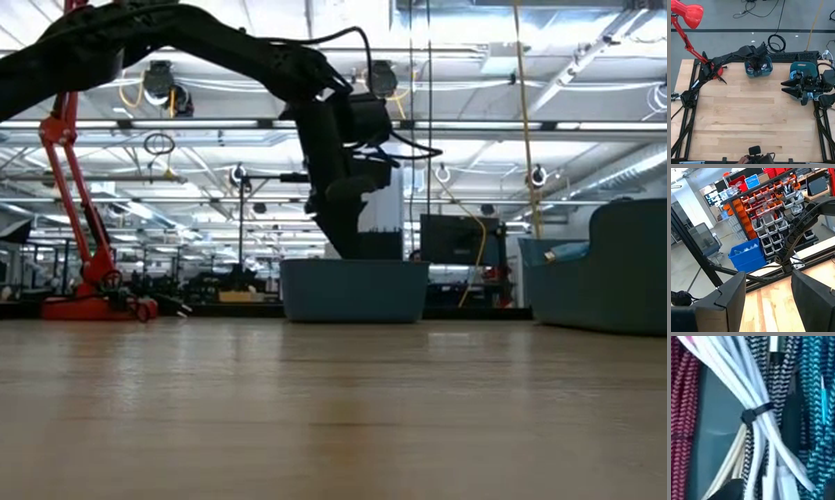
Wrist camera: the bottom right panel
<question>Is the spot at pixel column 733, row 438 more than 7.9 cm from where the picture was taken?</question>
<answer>Yes</answer>
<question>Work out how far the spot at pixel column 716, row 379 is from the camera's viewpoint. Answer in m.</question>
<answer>0.18 m</answer>
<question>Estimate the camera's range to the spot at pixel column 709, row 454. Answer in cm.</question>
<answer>19 cm</answer>
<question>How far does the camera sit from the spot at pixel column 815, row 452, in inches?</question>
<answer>6 in</answer>
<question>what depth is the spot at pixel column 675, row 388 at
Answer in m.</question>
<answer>0.17 m</answer>
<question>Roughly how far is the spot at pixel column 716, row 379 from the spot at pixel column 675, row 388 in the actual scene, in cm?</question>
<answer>2 cm</answer>
